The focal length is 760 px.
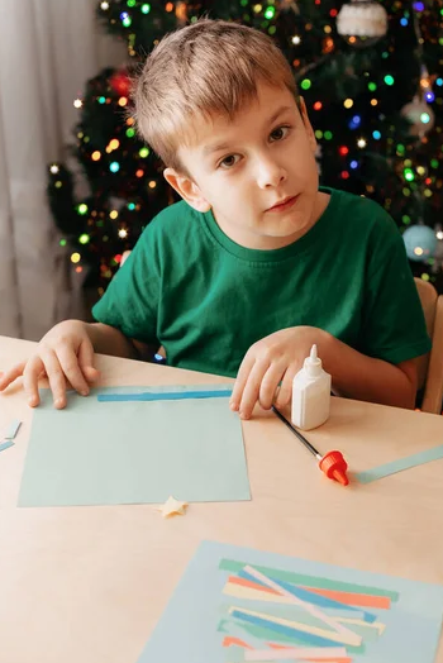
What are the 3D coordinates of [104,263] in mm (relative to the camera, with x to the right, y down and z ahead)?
(-337, -195, 2198)

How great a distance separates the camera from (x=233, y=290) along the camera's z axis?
4.03ft

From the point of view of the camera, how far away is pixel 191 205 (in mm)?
1200

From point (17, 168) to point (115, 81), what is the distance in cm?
36

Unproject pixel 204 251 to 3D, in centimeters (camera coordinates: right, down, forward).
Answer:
(-3, -13, 127)

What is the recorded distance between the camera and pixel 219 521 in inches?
29.8

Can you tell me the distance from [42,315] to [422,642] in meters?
1.81

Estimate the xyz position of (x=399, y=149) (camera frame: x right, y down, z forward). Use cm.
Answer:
(49, -50, 211)

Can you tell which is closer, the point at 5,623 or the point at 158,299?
the point at 5,623

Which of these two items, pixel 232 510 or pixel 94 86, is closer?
pixel 232 510

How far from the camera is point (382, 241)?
120cm

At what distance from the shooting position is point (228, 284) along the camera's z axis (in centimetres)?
123

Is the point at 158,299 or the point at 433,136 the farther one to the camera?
the point at 433,136

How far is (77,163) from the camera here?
219 cm

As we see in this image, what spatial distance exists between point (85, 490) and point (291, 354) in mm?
316

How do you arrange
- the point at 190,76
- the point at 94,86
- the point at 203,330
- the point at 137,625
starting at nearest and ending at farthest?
1. the point at 137,625
2. the point at 190,76
3. the point at 203,330
4. the point at 94,86

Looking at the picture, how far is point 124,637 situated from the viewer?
63cm

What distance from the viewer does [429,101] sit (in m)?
2.14

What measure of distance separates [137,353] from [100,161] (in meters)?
0.89

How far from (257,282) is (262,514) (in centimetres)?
52

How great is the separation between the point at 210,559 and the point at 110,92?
160 centimetres

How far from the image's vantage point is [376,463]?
84cm

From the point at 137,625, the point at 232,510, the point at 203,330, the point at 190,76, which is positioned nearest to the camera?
the point at 137,625
